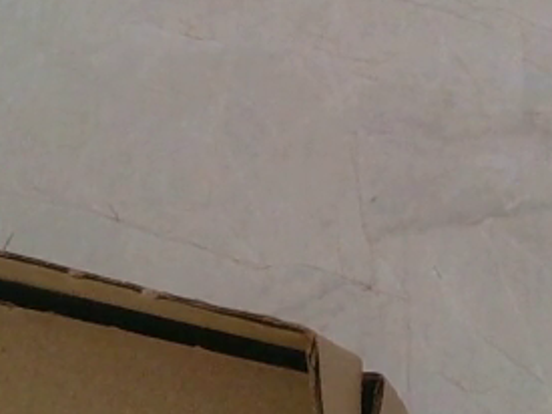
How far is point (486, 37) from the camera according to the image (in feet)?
0.952

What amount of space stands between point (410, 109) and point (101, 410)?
19.4 cm

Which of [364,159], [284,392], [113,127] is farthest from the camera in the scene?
[113,127]

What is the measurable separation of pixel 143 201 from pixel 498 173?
0.420ft

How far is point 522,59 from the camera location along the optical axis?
284 mm

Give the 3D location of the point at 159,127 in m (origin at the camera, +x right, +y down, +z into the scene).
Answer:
(-0.044, -0.030, 0.304)

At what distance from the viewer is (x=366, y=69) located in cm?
29.6

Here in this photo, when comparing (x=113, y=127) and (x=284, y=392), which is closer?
(x=284, y=392)

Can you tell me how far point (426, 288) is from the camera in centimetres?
25.9

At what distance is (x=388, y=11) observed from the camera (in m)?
0.303

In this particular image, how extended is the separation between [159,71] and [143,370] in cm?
21.2

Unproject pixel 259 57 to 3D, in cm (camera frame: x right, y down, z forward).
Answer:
(-0.6, -5.8, 30.7)

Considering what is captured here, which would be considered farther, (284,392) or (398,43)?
(398,43)

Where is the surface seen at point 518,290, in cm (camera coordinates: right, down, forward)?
(7.9, 2.7, 25.3)

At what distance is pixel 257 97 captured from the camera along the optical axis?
300mm

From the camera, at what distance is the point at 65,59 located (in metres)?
0.326

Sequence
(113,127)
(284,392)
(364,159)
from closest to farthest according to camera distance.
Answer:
(284,392) → (364,159) → (113,127)

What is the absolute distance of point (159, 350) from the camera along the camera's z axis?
0.120 m

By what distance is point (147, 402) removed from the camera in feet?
0.387

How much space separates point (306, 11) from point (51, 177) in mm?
118

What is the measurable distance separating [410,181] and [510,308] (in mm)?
56

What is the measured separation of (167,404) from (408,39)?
0.697 ft

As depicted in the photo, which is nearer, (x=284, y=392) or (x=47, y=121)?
(x=284, y=392)
